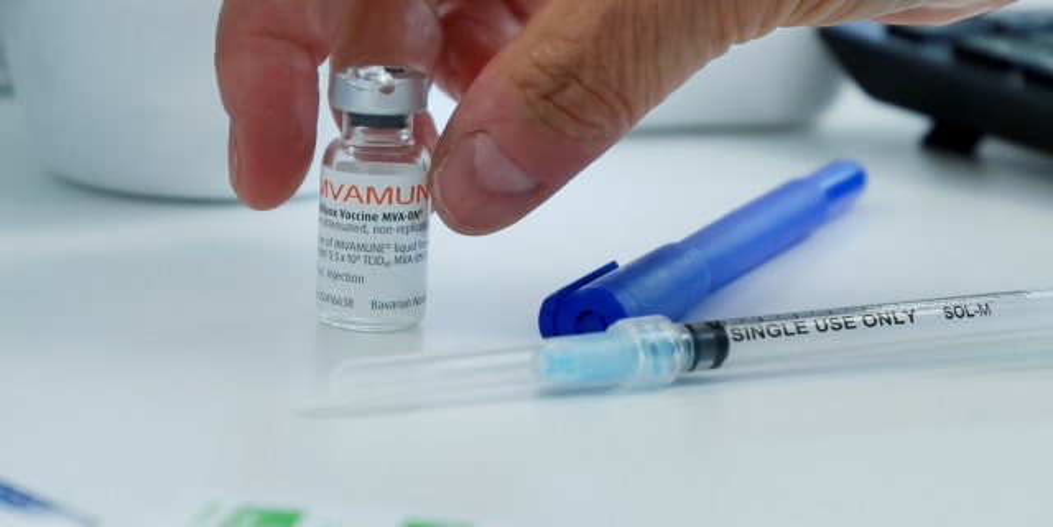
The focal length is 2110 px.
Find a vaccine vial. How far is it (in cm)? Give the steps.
Pixel: (375, 201)
Opposite edges: (369, 330), (379, 66)
Span in the image = √((379 − 369)² + (330 − 66)²) = 264 px
Physical span ≈ 3.8 cm
Depth = focal length × physical span / span in the image = 2110 × 3.8 / 264 = 30.4 cm
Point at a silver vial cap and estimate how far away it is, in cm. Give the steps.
Pixel: (379, 91)
Opposite edges: (329, 89), (426, 91)
Span in the image = √((426 − 329)² + (91 − 89)²) = 97 px
Physical span ≈ 1.4 cm
Depth = focal length × physical span / span in the image = 2110 × 1.4 / 97 = 30.5 cm
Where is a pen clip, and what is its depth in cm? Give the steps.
Pixel: (561, 295)
Opposite edges: (538, 326), (612, 261)
Span in the image = √((612 − 538)² + (326 − 261)²) = 98 px
Physical span ≈ 1.4 cm
Depth = focal length × physical span / span in the image = 2110 × 1.4 / 98 = 30.1 cm
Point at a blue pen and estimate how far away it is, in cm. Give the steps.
Pixel: (703, 256)
Opposite edges: (542, 331), (864, 180)
Span in the image = √((864 − 542)² + (331 − 180)²) = 356 px
Physical span ≈ 5.5 cm
Depth = focal length × physical span / span in the image = 2110 × 5.5 / 356 = 32.6 cm
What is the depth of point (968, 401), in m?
0.29
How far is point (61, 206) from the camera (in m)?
0.37
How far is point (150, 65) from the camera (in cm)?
35.4
